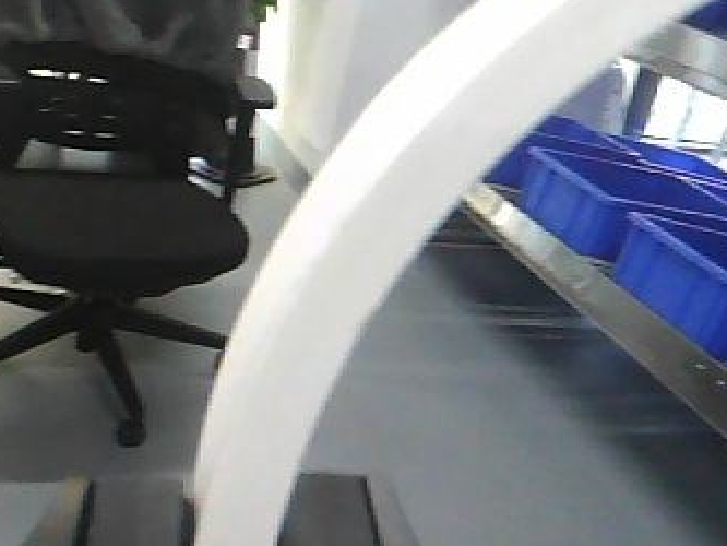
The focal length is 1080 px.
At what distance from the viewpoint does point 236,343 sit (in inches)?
3.62

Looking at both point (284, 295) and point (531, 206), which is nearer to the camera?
point (284, 295)

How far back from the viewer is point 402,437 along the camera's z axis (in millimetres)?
2277

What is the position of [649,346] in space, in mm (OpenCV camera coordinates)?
(524, 135, 2117)

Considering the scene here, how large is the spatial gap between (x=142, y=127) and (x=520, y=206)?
96.5 cm

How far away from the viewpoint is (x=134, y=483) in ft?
0.325

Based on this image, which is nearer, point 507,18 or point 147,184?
point 507,18

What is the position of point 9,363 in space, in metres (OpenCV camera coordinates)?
(-0.744, 0.194, 2.210)

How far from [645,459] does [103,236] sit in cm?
125.8

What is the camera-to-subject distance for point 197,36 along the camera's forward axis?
2205 mm

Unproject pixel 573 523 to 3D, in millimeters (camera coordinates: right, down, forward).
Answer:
(387, 470, 2134)

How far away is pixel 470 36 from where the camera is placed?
0.088 meters

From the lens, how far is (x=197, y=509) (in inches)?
3.60

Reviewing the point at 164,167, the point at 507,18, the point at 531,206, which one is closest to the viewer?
the point at 507,18

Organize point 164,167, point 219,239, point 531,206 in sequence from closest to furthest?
point 219,239 → point 164,167 → point 531,206

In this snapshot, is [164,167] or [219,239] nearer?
[219,239]

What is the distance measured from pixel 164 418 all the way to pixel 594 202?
103.2 centimetres

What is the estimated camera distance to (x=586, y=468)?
91.90 inches

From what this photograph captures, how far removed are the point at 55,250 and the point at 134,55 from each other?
21.40 inches

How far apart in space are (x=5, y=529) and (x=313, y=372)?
1.803 metres

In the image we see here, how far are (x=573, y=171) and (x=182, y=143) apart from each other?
0.981m

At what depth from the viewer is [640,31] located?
0.278ft

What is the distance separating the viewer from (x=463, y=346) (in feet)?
8.970
